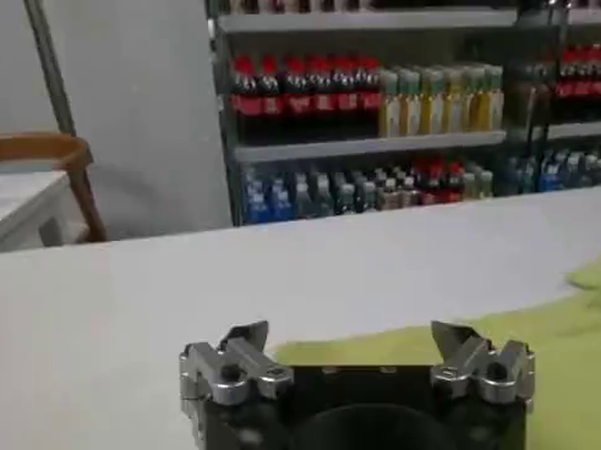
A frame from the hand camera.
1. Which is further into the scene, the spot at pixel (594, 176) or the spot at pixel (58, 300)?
the spot at pixel (594, 176)
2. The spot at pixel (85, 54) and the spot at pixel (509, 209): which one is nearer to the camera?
the spot at pixel (509, 209)
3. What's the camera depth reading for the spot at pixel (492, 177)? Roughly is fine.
5 feet
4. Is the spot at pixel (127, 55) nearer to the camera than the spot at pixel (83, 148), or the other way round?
the spot at pixel (83, 148)
